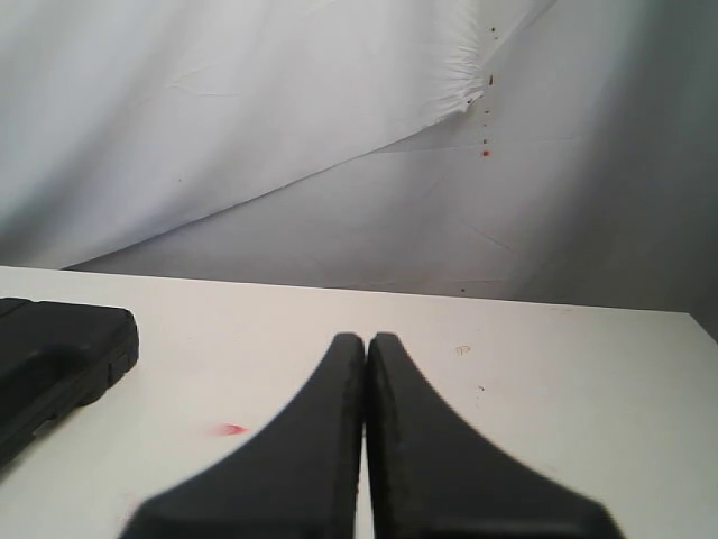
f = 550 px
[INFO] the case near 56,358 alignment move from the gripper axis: left by 10.0 inches; down by 7.1 inches
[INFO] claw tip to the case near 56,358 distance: 17.3 inches
